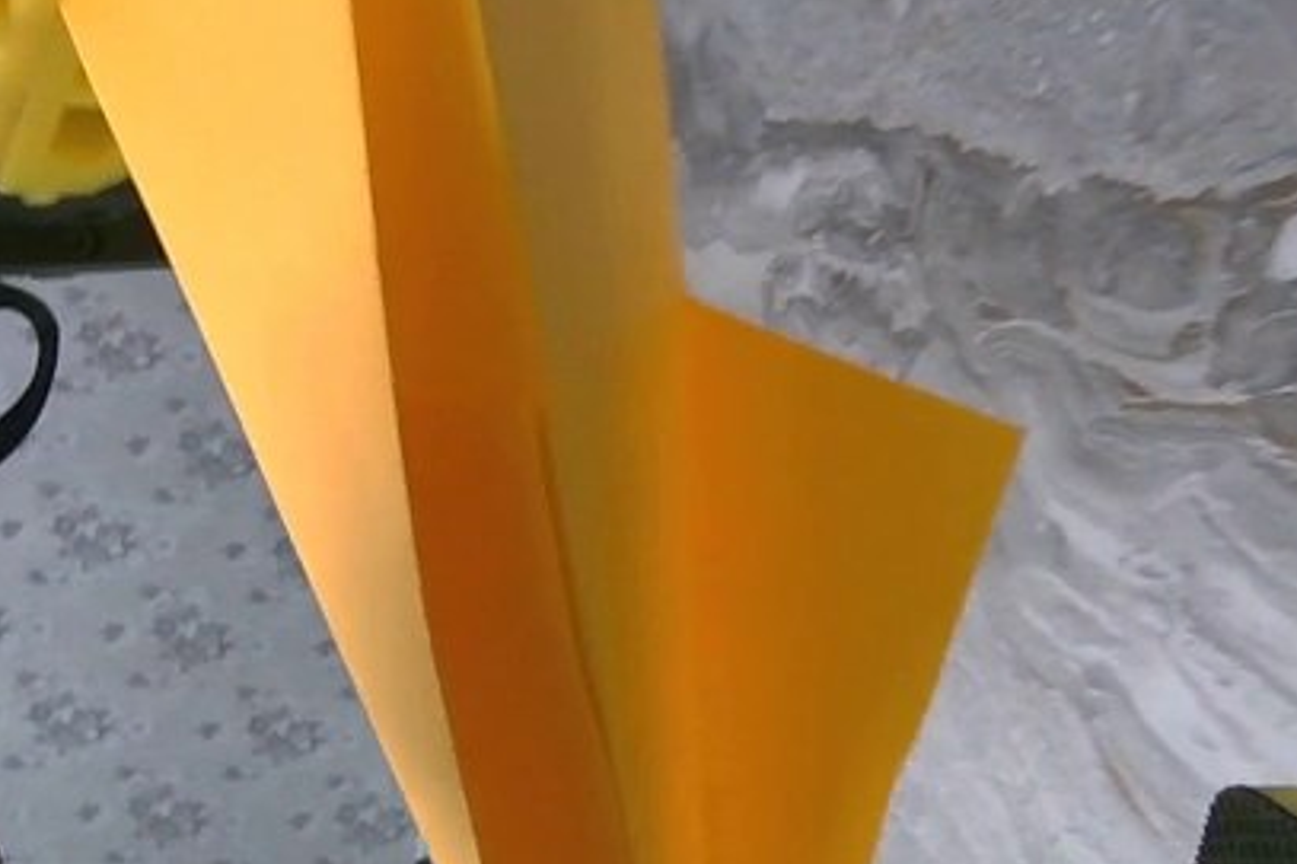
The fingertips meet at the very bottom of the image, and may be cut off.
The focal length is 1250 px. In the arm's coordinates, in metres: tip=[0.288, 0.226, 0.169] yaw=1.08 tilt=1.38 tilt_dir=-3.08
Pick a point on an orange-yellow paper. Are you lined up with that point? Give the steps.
Orange-yellow paper: at (642, 556)
Going straight down, the gripper lands at: (601, 855)
Error right in the picture ≈ 0.002 m
Error up in the picture ≈ 0.025 m
Picture right, in the arm's axes = (cos(yaw), sin(yaw)) = (cos(1.08), sin(1.08)) = (0.471, 0.882)
Picture up, in the arm's axes = (-sin(yaw), cos(yaw)) = (-0.882, 0.471)
Move = error right · picture right + error up · picture up = 0.002 · (0.471, 0.882) + 0.025 · (-0.882, 0.471) = (-0.021, 0.014) m
Target = tip + move = (0.288, 0.226) + (-0.021, 0.014) = (0.267, 0.240) m
Distance to move = √((-0.021)² + 0.014²) = 0.025 m
Lined up (within 0.02 m)? 0.025 ≥ 0.02, so no
